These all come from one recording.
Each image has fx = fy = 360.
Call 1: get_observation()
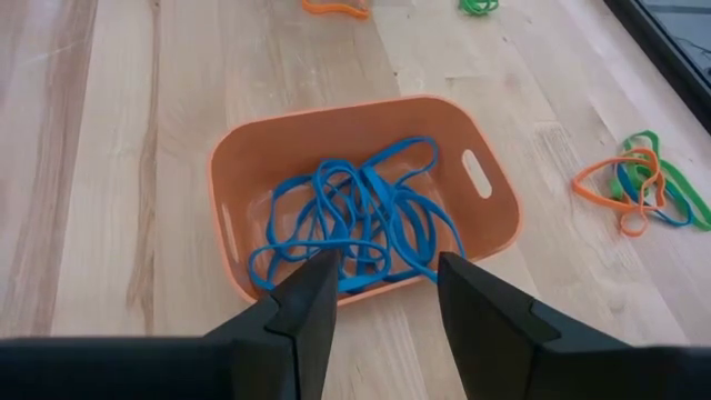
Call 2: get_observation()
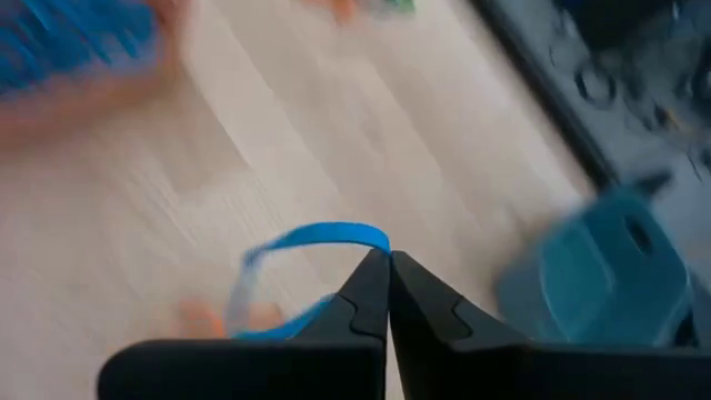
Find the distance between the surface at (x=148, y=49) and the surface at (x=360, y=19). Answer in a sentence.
The surface at (x=148, y=49) and the surface at (x=360, y=19) sit about 17.8 cm from each other.
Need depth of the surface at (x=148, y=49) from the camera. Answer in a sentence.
Relative to the camera, the surface at (x=148, y=49) sits at a depth of 23.6 cm.
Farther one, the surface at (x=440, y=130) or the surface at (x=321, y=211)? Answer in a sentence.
Looking at the surface at (x=440, y=130) and the surface at (x=321, y=211), the one further back is the surface at (x=440, y=130).
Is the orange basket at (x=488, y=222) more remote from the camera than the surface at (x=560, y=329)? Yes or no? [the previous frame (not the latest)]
yes
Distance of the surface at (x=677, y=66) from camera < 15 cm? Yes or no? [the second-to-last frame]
no
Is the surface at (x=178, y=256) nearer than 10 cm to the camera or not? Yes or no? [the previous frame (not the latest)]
no
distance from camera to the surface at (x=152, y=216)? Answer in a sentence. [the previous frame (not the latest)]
Seen from the camera, the surface at (x=152, y=216) lies at a depth of 21.9 cm.
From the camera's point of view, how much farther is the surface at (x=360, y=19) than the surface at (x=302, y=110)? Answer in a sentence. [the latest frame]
Taking the surface at (x=302, y=110) as the reference, the surface at (x=360, y=19) is farther away by 4.8 cm.
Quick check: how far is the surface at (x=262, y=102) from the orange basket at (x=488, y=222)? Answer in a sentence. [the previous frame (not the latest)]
distance from the surface at (x=262, y=102) to the orange basket at (x=488, y=222) is roughly 18.3 cm
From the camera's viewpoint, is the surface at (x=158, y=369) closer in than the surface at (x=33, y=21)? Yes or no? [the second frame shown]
yes
